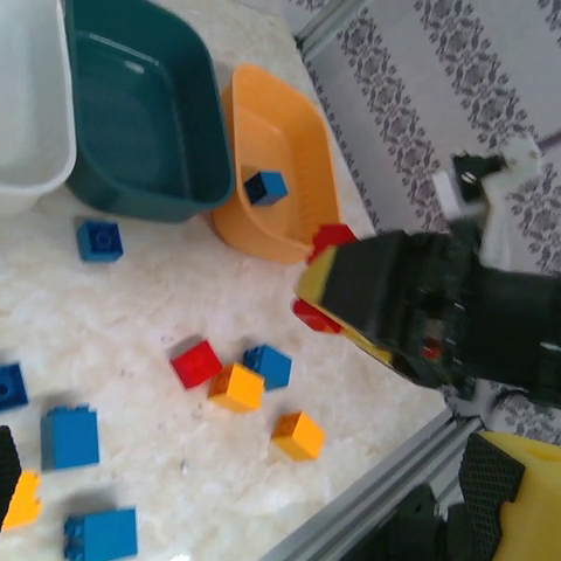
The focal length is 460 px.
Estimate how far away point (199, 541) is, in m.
0.383
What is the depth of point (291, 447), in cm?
45.8
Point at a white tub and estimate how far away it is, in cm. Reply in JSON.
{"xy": [0, 49], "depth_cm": 42.3}
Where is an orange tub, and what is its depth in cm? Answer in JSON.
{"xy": [278, 133], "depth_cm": 65.3}
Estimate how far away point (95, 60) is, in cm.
49.5
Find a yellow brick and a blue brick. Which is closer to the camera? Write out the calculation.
Yellow brick: at (236, 390), depth ≈ 42.3 cm
Blue brick: at (70, 444), depth ≈ 31.8 cm
Depths: 31.8 < 42.3
Closer: blue brick
